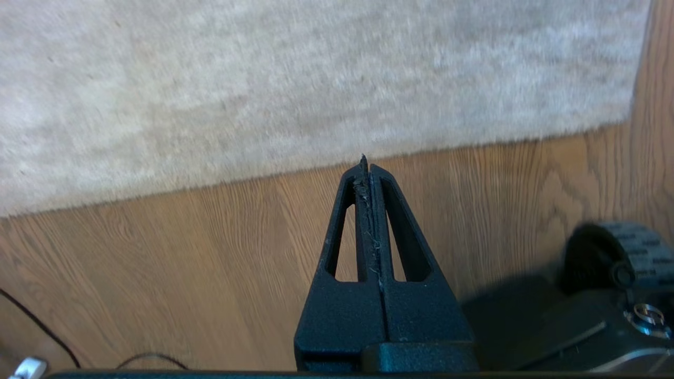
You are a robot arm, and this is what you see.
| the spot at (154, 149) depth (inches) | 19.4 |
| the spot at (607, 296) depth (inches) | 13.5 |
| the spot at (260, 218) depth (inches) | 21.0 |
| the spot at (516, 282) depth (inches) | 21.0 |
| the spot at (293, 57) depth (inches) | 16.8 |
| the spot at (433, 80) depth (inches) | 16.9 |
